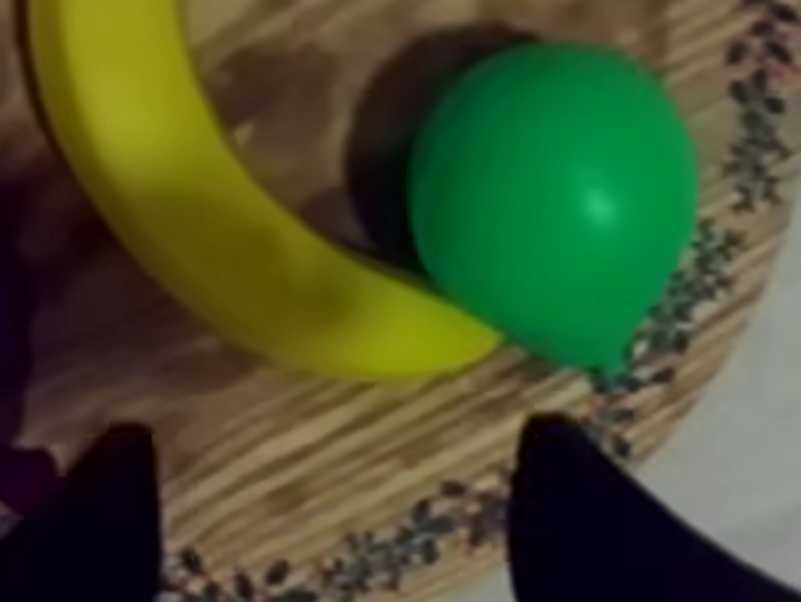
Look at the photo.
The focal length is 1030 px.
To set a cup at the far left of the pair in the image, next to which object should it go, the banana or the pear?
the banana
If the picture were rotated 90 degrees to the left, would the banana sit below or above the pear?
below
